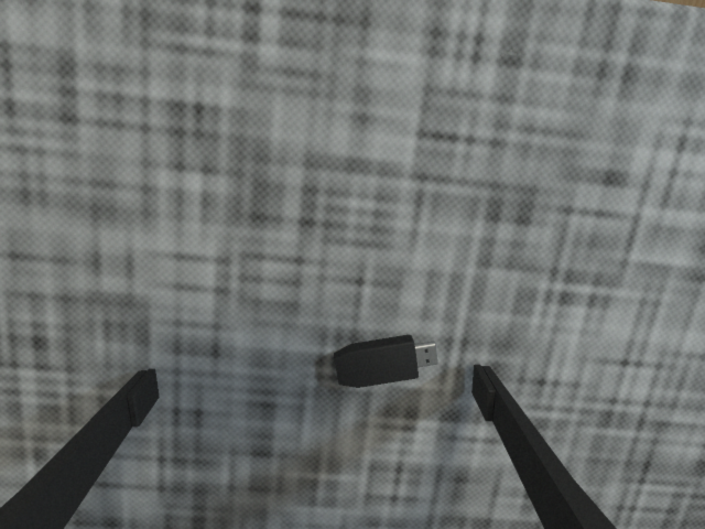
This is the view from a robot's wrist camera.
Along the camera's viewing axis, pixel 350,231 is 6 inches out.
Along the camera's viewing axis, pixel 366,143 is 5 inches out.
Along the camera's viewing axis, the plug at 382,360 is 6 inches out.
